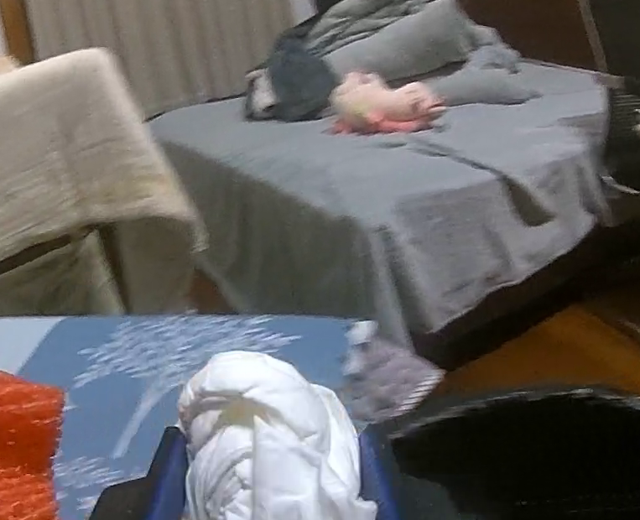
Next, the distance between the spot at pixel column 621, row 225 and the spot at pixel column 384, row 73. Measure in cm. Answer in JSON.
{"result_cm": 88}
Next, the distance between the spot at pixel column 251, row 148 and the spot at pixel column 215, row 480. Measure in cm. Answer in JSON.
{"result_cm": 133}
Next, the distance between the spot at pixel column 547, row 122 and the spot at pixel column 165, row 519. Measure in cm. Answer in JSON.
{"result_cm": 142}
